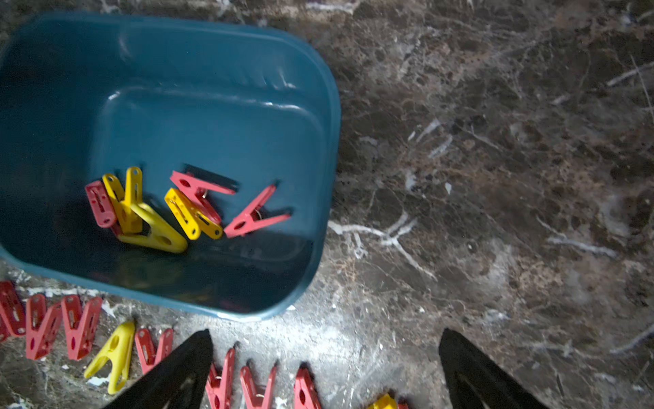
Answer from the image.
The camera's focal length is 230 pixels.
Prompt: Which half of the picture would contain the red peg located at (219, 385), left or right, after a flip that keeps the left and right edges where they are?
Response: left

Prompt: A hand sweeping in sideways from the right side of the frame would come level with which one first, the red peg or the red clothespin located at (80, 322)?
Response: the red peg

Prompt: Sliding the red clothespin located at (80, 322) away from the yellow clothespin located at (194, 222)? Push it right or left, as the camera sees it?
Response: left

